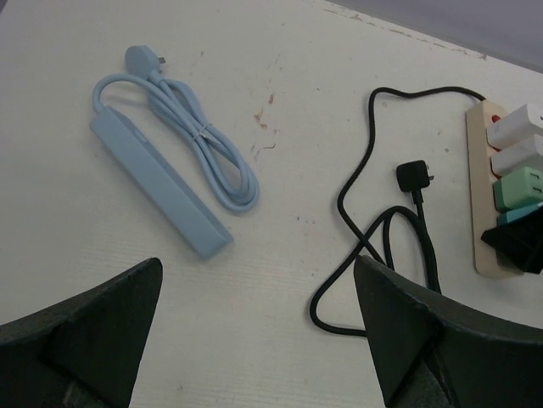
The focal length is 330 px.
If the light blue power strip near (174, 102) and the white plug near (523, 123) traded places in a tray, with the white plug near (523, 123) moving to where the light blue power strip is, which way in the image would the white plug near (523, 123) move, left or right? Left
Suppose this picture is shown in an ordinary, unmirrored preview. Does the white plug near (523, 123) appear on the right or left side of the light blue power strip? Right
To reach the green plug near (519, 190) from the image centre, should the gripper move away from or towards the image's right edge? Towards
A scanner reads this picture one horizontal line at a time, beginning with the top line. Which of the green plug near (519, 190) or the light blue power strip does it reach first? The light blue power strip
